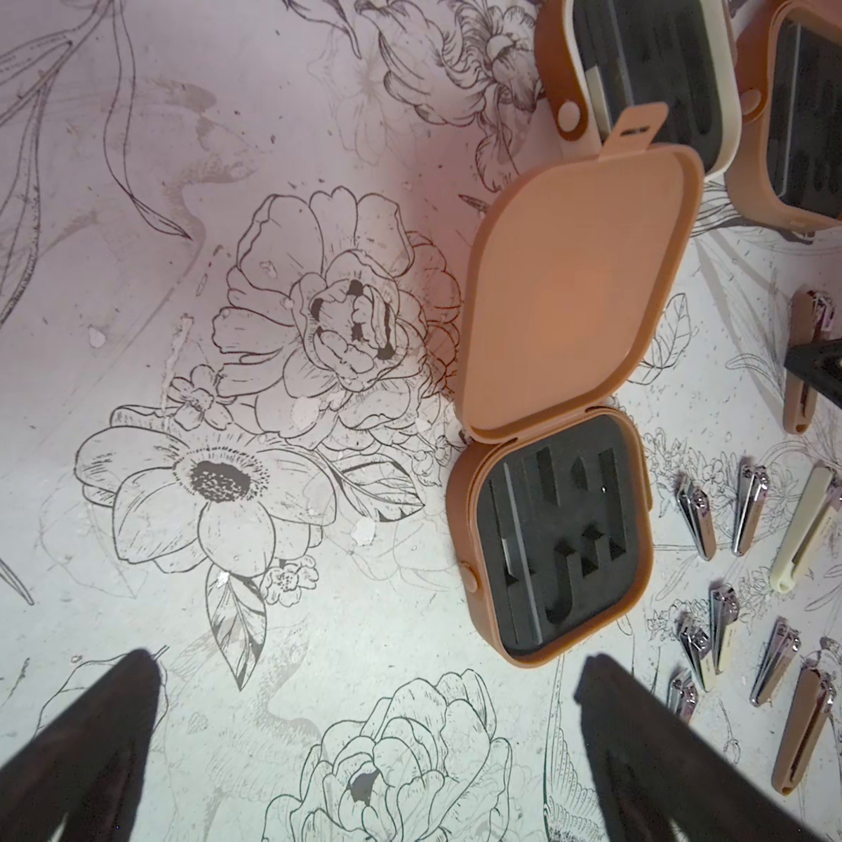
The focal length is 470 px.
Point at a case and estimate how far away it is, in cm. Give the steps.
Position in the image: (584, 235)
Edges: (526, 665), (595, 156)
Apparent size = √((595 − 526)² + (665 − 156)²) = 514 px
Actual size ≈ 21.4 cm
Depth = focal length × actual size ÷ apparent size = 470 × 21.4 ÷ 514 = 19.6 cm
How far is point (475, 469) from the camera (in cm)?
21.4
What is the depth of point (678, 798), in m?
0.067
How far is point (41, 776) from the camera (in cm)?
6.5
